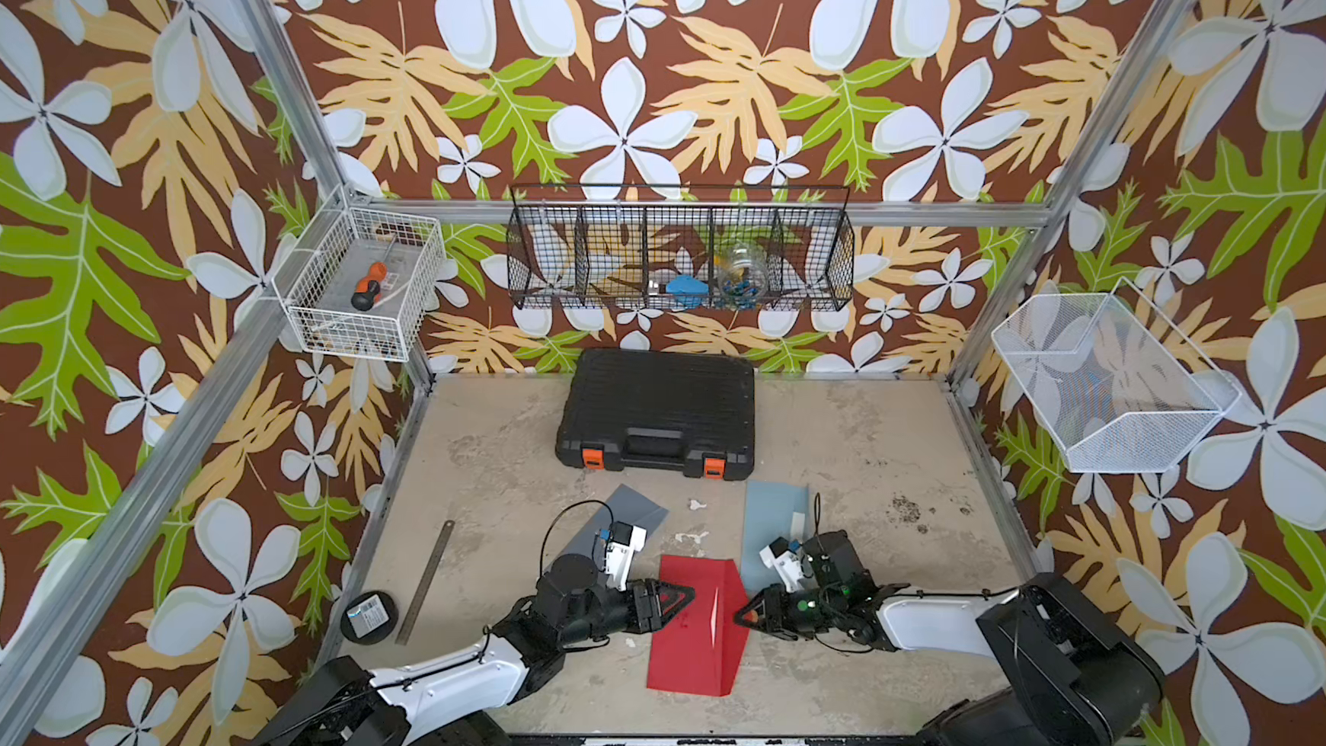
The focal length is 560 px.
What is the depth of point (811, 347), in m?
1.211
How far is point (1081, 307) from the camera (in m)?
0.903
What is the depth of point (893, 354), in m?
1.237
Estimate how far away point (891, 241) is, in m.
1.009
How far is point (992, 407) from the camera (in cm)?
116.6
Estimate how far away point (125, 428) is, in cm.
56.1
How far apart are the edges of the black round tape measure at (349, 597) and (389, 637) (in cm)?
9.7
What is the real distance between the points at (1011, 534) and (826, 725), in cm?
51.1
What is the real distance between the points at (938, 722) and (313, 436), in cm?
96.8
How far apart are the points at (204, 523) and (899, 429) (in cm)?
114.5
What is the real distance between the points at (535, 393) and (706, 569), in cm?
53.9
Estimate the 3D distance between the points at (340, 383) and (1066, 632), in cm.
106.4
